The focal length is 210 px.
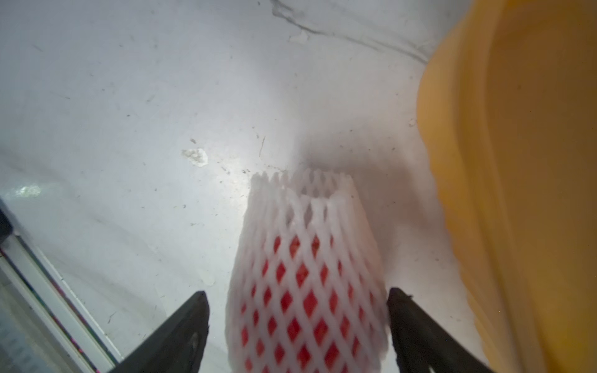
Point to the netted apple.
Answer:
(310, 303)

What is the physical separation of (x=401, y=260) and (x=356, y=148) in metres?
0.07

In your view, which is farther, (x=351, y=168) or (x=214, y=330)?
(x=214, y=330)

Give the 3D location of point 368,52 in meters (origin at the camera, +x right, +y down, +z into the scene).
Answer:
(0.040, -0.065, 0.113)

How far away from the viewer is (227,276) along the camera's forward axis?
6.13 inches

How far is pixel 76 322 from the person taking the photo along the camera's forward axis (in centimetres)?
20.0

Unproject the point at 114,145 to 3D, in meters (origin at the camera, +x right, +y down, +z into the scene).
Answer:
(-0.130, -0.025, 0.151)

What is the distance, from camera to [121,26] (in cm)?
13.3

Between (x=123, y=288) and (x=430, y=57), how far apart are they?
267 mm

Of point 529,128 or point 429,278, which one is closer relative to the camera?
point 529,128

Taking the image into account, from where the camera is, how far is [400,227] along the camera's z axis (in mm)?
128

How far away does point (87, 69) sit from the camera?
14.3 centimetres

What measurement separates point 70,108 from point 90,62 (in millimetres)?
36

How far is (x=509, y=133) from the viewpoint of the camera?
106 millimetres

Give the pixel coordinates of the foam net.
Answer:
(303,199)

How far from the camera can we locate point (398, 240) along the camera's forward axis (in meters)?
0.13

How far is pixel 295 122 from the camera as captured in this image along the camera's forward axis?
0.13 metres

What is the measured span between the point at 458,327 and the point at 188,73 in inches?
8.99

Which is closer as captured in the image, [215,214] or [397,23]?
[397,23]
